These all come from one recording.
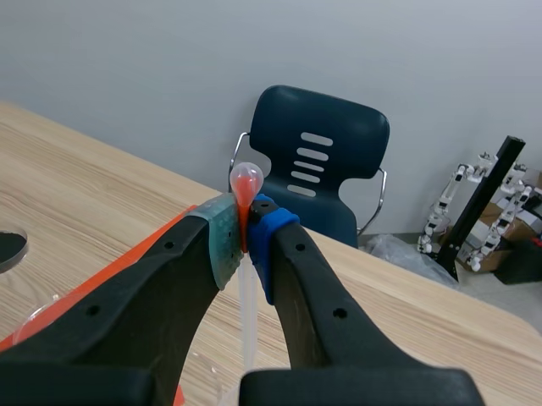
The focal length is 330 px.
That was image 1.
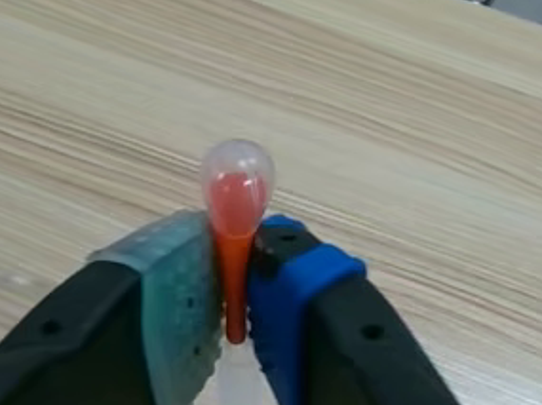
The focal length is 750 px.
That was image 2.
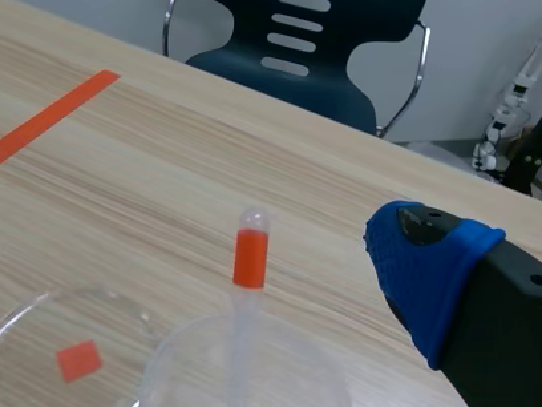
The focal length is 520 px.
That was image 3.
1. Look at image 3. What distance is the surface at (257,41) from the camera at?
approx. 118.4 centimetres
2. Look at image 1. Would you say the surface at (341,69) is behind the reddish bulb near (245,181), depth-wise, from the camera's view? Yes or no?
yes
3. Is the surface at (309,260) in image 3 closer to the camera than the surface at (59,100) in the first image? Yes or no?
yes
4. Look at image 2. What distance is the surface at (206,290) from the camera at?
approx. 12.0 centimetres
